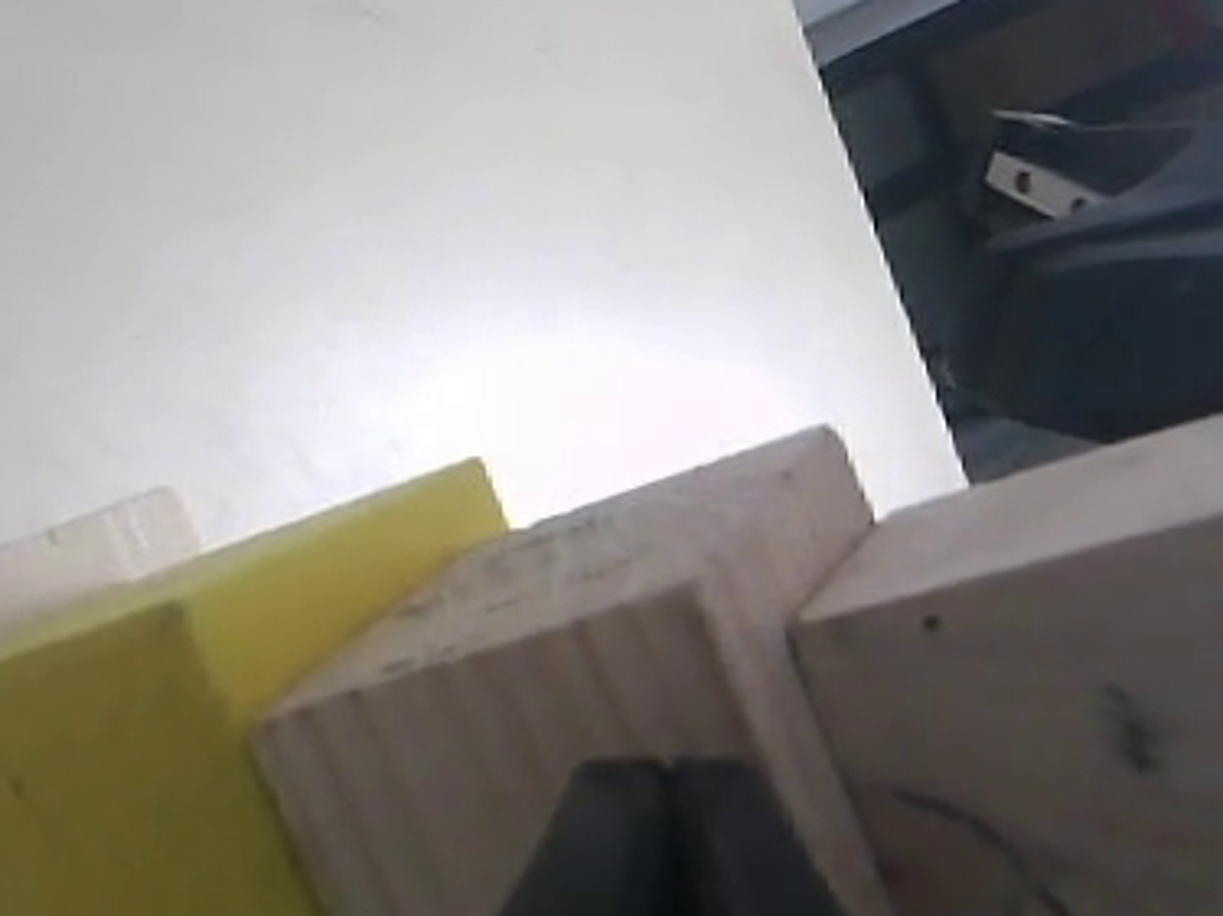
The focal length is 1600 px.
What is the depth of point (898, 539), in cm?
16.0
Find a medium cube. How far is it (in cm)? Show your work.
Pixel: (556, 689)
Opposite edges: (268, 782), (813, 721)
Size in the image = √((813 - 268)² + (782 - 721)²) = 548 px
Real size ≈ 5.2 cm
Distance = focal length · real size / size in the image = 1600 · 5.2 / 548 = 15.2 cm
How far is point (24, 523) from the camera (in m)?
0.321
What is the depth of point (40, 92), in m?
0.363
